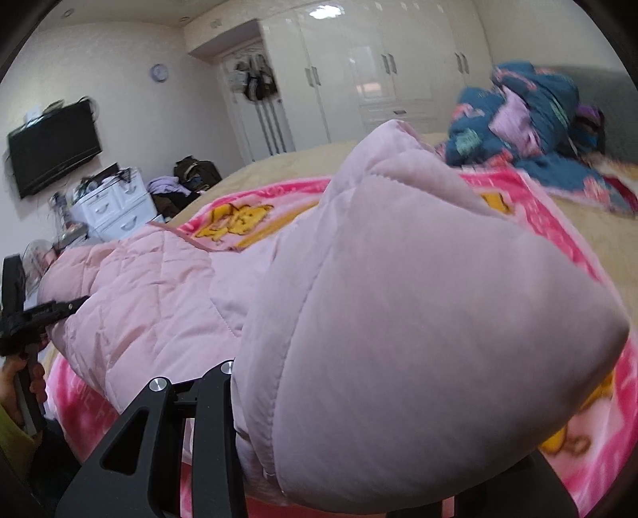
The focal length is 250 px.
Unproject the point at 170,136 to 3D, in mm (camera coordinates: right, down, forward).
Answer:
(-1521, -1307, 1956)

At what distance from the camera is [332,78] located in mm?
1994

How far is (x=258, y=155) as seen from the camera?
10.803ft

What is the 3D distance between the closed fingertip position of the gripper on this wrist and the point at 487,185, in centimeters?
63.6

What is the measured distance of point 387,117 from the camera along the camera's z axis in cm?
214.9

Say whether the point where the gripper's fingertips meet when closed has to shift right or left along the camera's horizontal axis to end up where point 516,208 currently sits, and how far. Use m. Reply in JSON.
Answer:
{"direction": "right", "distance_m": 0.400}

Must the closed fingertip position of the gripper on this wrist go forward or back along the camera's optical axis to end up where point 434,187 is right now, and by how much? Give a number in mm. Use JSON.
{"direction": "back", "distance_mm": 67}

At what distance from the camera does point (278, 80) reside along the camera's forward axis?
6.807ft

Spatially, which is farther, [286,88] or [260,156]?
[260,156]

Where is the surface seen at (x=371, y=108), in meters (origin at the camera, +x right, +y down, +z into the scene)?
(0.560, -1.591, 2.126)

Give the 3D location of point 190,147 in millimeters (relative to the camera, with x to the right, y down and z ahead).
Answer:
(-1425, -1287, 2269)

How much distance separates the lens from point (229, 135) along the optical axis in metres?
2.973

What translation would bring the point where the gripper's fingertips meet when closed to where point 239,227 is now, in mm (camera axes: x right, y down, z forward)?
(-199, -125, 468)

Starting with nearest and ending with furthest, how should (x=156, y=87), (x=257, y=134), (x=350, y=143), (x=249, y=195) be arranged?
(x=249, y=195)
(x=350, y=143)
(x=156, y=87)
(x=257, y=134)

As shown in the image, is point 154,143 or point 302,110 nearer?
point 154,143

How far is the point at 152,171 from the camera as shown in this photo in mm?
1775

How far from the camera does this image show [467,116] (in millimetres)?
677

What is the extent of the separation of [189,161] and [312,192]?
206.1 centimetres

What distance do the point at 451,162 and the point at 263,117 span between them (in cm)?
304.7

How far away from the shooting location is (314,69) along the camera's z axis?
1959mm

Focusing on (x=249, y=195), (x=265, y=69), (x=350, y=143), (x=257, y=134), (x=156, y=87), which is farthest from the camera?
(x=257, y=134)

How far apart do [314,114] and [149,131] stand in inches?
67.34

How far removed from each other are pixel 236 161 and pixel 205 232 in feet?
9.810

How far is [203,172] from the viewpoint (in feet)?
6.816

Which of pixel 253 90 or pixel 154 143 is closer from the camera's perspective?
pixel 154 143

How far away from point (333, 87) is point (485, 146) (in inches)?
81.78

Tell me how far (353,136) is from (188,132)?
184.4 cm
